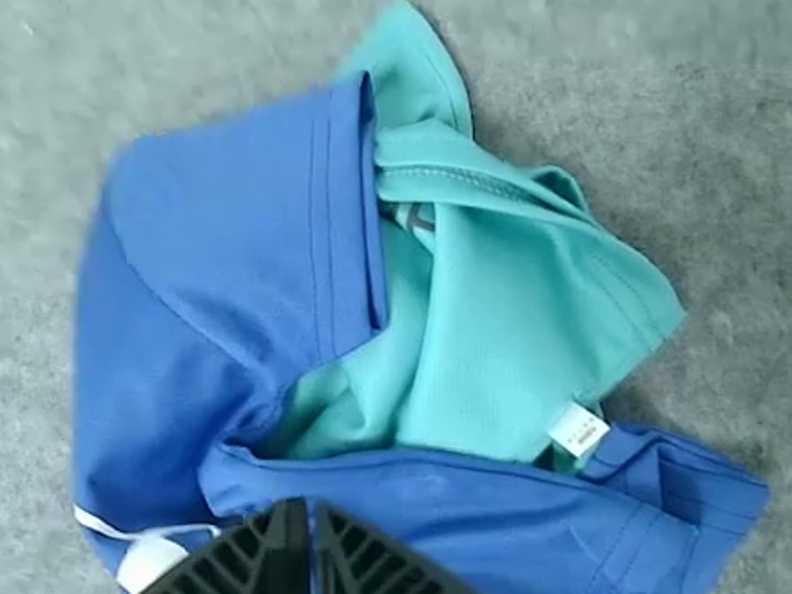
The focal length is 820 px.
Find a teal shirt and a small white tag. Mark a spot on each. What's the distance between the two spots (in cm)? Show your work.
Teal shirt: at (522, 312), depth: about 25.2 cm
Small white tag: at (579, 430), depth: about 25.6 cm
Offset in the image plane: about 4.1 cm
Depth offset = 25.6 - 25.2 = 0.4 cm
Straight-line distance = sqrt(offset in the image plane^2 + depth offset^2) = sqrt(4.1^2 + 0.4^2) = 4.1 cm
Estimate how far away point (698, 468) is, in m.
0.258
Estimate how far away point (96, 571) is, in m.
0.331
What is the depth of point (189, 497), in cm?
27.9
